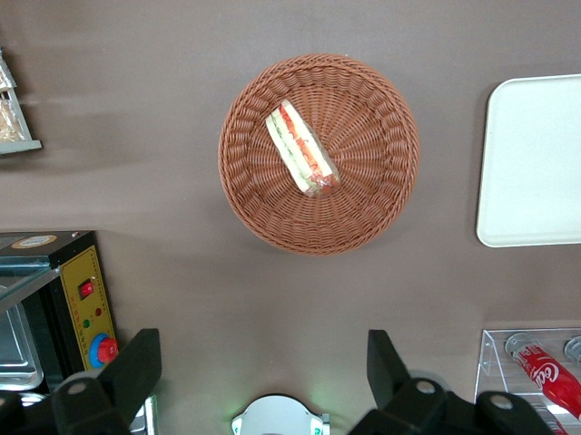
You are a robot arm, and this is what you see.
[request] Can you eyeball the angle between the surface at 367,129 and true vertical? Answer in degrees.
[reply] 87°
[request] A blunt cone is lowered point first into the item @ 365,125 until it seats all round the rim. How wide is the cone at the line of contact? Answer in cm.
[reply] 27 centimetres
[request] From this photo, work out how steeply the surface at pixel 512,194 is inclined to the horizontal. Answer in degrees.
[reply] 0°
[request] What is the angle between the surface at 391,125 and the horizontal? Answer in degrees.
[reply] 62°
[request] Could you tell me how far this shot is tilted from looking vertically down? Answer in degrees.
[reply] 17°
